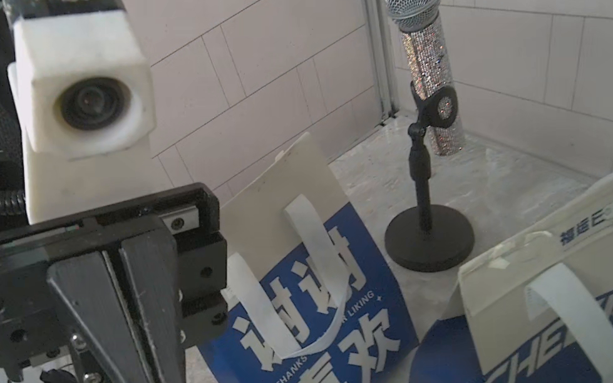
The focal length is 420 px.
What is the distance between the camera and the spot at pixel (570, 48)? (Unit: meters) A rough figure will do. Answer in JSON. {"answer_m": 0.62}
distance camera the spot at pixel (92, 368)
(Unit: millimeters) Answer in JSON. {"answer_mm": 154}
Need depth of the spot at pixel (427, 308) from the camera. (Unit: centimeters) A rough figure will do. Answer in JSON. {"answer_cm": 58}
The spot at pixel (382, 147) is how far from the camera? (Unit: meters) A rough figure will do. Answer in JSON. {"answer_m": 0.86}
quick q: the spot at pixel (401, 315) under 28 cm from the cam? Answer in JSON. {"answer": false}
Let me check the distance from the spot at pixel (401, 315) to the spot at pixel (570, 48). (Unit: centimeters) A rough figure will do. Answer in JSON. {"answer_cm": 39}
